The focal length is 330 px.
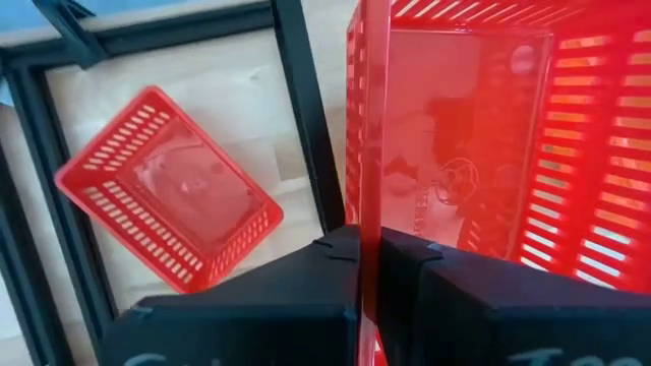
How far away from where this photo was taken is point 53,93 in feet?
0.967

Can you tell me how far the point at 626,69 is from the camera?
6.38 inches

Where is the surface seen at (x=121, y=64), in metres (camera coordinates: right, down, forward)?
(-0.191, -0.113, 0.301)

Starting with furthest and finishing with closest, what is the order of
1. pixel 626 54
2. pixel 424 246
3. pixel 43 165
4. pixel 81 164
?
pixel 43 165
pixel 81 164
pixel 626 54
pixel 424 246

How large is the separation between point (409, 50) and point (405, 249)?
14.4cm

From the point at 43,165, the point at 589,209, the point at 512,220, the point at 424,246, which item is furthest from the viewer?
the point at 43,165

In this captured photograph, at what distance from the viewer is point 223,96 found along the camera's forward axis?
31.7cm

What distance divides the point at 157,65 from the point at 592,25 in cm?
32.9

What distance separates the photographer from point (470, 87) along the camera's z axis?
19.1cm

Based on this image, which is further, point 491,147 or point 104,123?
point 104,123

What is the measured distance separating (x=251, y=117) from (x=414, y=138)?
18.5 centimetres

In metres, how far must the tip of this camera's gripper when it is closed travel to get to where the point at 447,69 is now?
0.129

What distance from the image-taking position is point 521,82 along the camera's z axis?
194mm

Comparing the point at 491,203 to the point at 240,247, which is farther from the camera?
the point at 240,247

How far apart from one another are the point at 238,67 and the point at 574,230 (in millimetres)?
297

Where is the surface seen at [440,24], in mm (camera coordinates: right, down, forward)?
(61, -88, 178)

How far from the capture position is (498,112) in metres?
0.197

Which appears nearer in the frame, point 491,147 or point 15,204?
point 491,147

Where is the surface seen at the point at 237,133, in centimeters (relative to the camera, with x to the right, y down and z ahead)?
(-8.9, -5.2, 32.3)

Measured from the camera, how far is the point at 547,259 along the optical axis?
205 millimetres

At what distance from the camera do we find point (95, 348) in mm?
316

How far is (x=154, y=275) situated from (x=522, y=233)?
0.329 meters

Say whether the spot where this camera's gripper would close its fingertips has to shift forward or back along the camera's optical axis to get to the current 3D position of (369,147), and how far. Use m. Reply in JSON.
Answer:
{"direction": "back", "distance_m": 0.027}

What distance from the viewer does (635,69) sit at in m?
0.159

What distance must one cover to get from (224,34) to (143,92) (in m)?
0.096

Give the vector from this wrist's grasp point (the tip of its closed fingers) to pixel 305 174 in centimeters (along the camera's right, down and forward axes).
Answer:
(-3.3, -3.2, 22.8)

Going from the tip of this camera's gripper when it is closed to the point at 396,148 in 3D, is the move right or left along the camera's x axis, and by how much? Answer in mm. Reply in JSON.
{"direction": "right", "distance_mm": 29}
